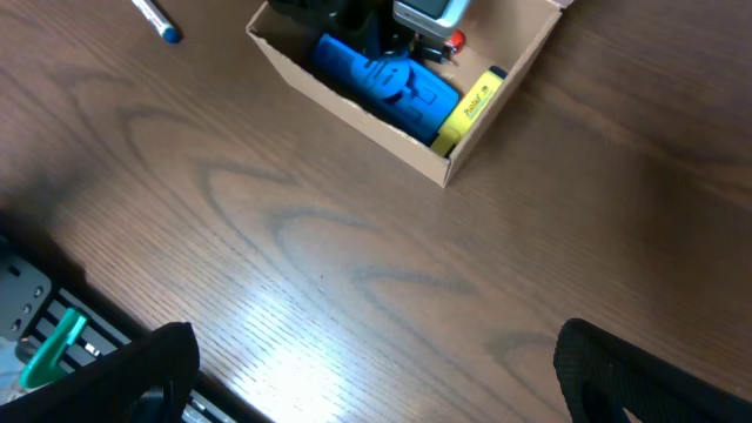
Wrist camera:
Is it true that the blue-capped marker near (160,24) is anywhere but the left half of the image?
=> No
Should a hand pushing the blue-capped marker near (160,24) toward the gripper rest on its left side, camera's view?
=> Yes
